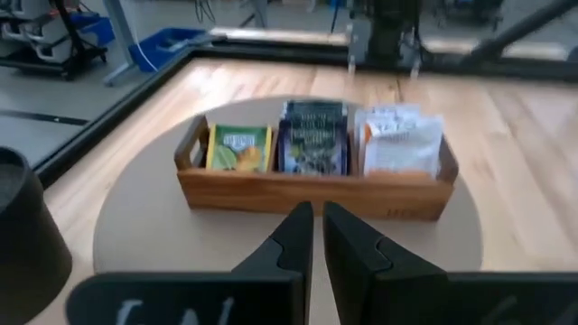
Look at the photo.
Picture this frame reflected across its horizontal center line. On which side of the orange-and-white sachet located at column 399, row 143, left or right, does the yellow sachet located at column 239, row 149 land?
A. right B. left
B

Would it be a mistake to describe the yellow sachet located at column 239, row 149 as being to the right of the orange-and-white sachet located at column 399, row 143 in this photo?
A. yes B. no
A

